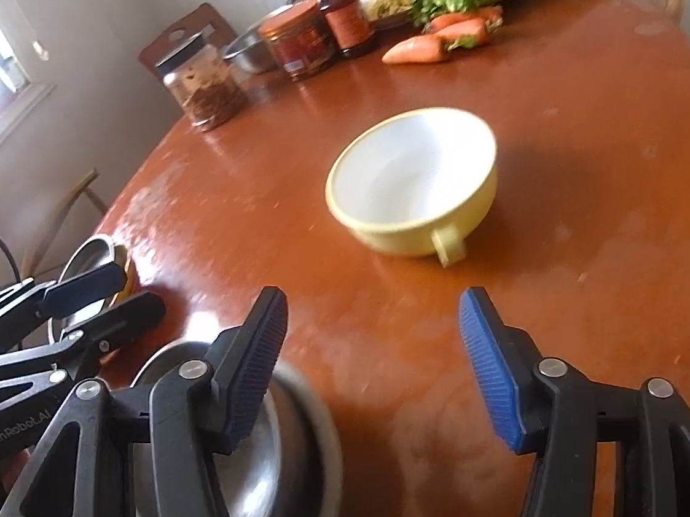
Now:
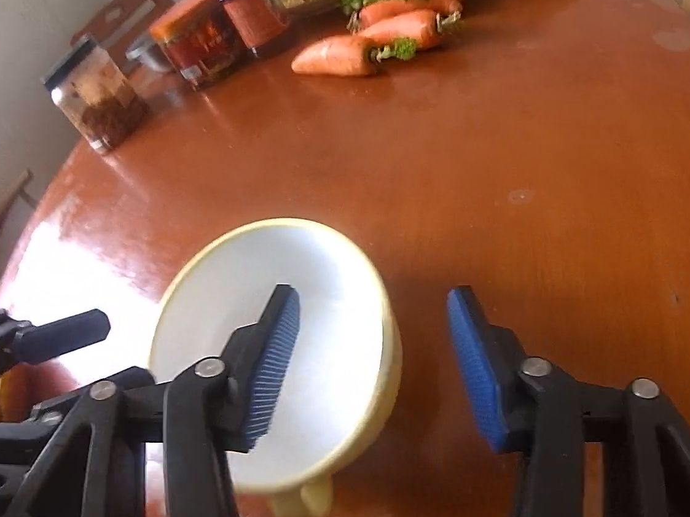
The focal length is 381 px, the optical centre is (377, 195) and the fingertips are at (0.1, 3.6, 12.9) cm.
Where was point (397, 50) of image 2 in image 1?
[463, 42]
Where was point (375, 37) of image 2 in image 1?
[446, 35]
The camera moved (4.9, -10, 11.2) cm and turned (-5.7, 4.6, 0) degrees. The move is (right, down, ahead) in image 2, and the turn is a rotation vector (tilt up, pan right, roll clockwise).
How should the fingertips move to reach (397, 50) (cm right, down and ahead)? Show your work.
In image 1: (463, 42)
Lens distortion: too large to triangulate
Estimated depth ≈ 25.8 cm
Right of the camera ≈ 1.5 cm
Down from the camera ≈ -10.4 cm
From the fingertips = (right, down, depth) - fingertips = (1.5, -10.4, 25.8) - (0.1, 3.6, 12.9) = (1.4, -14.0, 12.9) cm
Between the fingers? no
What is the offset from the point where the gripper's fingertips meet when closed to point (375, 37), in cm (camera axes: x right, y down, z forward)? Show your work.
In image 1: (446, 35)
Lens distortion: too large to triangulate
Estimated depth ≈ 28.0 cm
Right of the camera ≈ -0.2 cm
Down from the camera ≈ -12.4 cm
From the fingertips = (right, down, depth) - fingertips = (-0.2, -12.4, 28.0) - (0.1, 3.6, 12.9) = (-0.3, -16.0, 15.1) cm
Between the fingers? no
